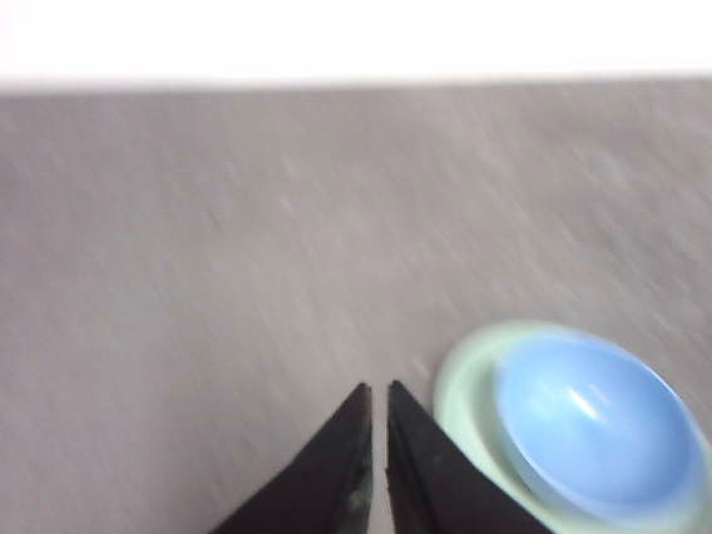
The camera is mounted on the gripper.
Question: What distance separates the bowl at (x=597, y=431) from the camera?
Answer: ~433 millimetres.

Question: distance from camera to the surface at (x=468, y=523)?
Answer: ~72 millimetres.

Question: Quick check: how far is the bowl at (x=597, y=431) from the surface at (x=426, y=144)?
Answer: ~418 millimetres.

